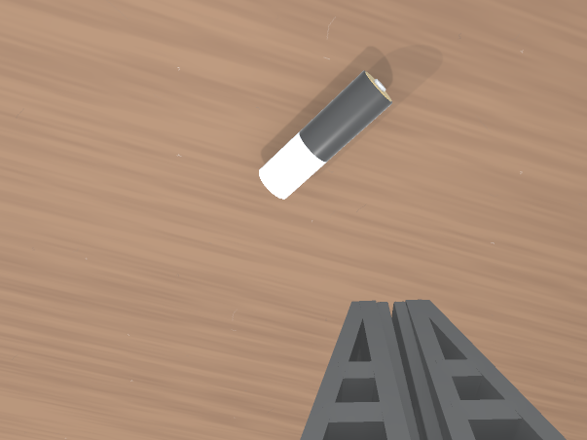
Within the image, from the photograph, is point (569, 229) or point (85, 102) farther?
point (569, 229)

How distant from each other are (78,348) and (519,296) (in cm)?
26.3

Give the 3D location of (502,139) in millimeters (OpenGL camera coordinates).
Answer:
(97, 37, -230)

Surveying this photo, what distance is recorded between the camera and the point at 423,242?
0.856 feet

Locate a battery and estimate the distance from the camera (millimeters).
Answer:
[325, 134], 210 millimeters

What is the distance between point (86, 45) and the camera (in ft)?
0.68

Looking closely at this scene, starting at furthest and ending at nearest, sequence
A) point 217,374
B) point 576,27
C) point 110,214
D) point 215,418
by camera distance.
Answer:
1. point 215,418
2. point 217,374
3. point 110,214
4. point 576,27

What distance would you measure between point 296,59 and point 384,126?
0.164ft

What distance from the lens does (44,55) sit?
0.21m

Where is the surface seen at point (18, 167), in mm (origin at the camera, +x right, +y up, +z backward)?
(-134, 25, -239)

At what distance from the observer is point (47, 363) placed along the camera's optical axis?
1.022 feet

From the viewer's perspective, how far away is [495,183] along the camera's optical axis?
0.794 feet

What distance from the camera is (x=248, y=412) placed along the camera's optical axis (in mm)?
335

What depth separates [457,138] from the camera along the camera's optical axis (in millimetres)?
230

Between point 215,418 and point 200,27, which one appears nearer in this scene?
point 200,27

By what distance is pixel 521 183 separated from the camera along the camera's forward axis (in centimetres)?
24.2

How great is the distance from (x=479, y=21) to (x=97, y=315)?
0.821 feet

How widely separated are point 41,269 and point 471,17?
24.8 centimetres
